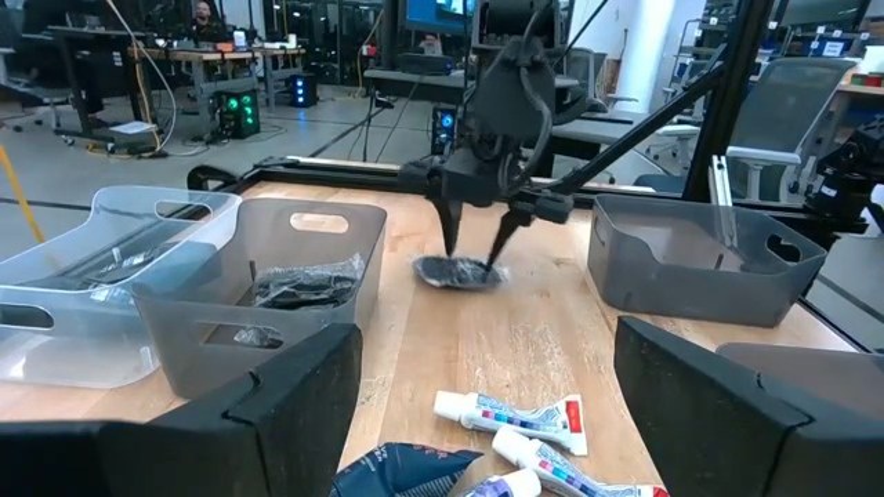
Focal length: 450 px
* **the wrapped pot at pixel [463, 274] depth along approach from the gripper tips (metres):** 0.355
